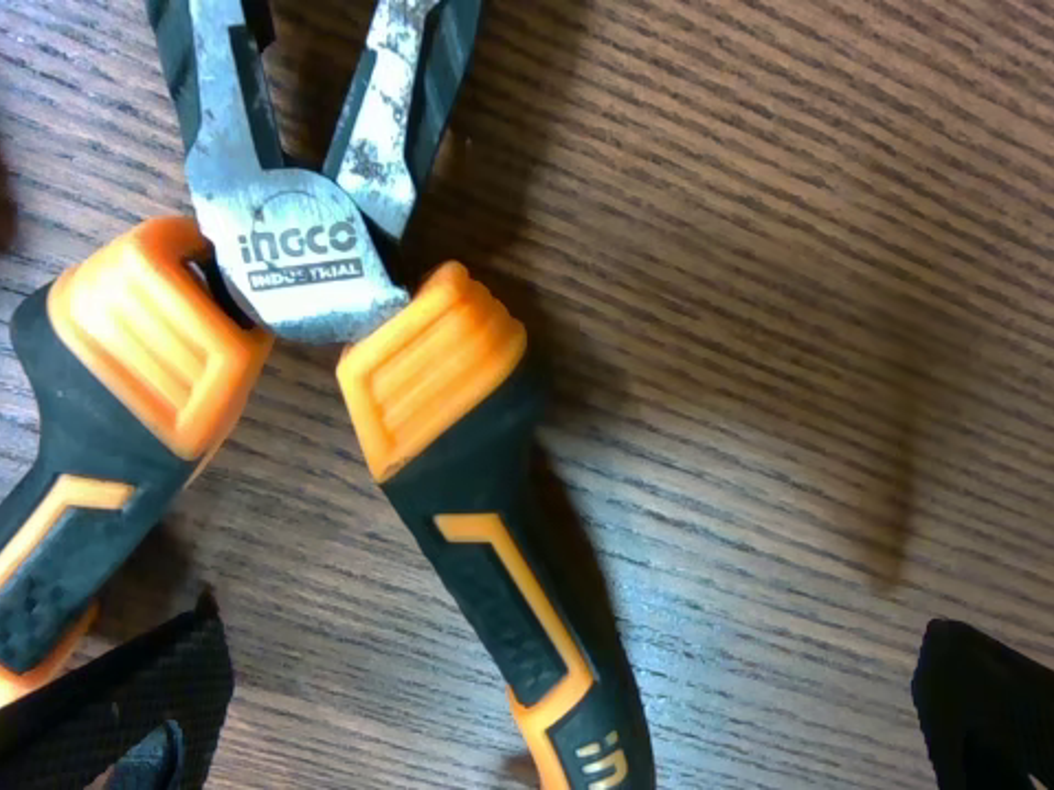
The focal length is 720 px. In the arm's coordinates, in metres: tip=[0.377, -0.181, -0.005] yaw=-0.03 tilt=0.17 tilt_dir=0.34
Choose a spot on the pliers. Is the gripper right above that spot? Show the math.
Pliers: pixel (143, 336)
Where the gripper would land: (571, 653)
Offset right in the picture: about -0.041 m
Offset up in the picture: about 0.048 m
Picture right, in the arm's axes = (cos(yaw), sin(yaw)) = (cos(-0.03), sin(-0.03)) = (1.000, -0.030)
Picture up, in the arm's axes = (-sin(yaw), cos(yaw)) = (0.030, 1.000)
Move = offset right * picture right + offset up * picture up = -0.041 * (1.000, -0.030) + 0.048 * (0.030, 1.000) = (-0.040, 0.049) m
Goal = tip + move = (0.377, -0.181) + (-0.040, 0.049) = (0.337, -0.132) m
Distance to move = sqrt((-0.040)^2 + 0.049^2) = 0.063 m
Lined up (within 0.02 m)? 0.063 >= 0.02, so no
